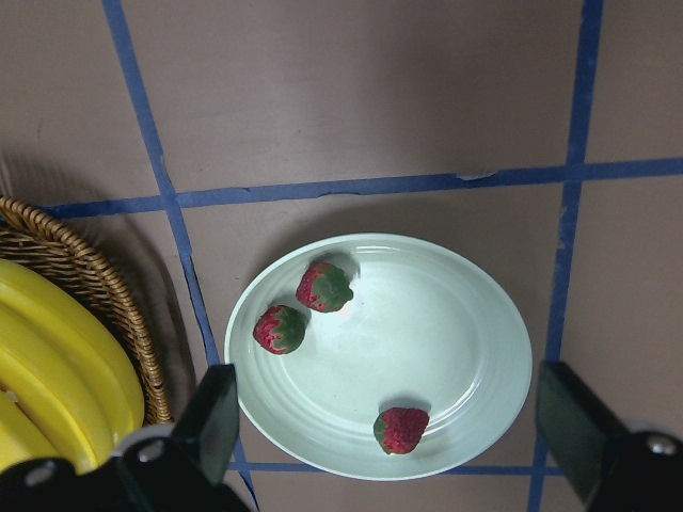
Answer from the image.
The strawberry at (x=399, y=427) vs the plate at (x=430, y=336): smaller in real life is the strawberry.
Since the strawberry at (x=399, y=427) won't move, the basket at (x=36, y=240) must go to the right in the image to meet it.
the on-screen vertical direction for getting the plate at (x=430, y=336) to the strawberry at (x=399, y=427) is down
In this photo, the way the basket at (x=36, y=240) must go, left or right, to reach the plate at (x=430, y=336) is right.
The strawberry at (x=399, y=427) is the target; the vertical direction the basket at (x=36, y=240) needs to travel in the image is down.
